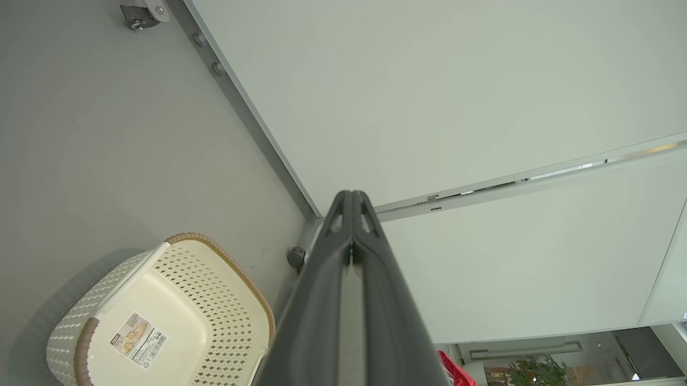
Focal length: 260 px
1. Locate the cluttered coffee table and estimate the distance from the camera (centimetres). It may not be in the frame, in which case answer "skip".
skip
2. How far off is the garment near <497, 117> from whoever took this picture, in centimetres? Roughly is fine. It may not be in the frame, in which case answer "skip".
skip
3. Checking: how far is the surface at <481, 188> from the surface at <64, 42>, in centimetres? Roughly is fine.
distance from the surface at <481, 188> to the surface at <64, 42> is roughly 104 cm
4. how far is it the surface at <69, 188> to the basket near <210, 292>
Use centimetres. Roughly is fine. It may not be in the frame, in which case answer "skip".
The distance of the surface at <69, 188> from the basket near <210, 292> is about 29 cm.
